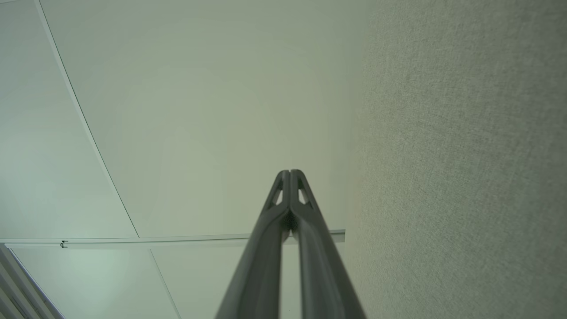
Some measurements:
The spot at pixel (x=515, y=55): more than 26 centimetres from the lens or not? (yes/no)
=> no
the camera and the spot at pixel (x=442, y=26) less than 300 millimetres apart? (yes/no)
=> yes
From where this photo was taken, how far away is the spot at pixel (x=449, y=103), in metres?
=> 0.150 metres or so.
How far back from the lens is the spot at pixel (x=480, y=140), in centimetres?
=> 12.9 centimetres.
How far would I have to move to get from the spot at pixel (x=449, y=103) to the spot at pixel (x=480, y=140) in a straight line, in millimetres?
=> Looks like 34 millimetres.
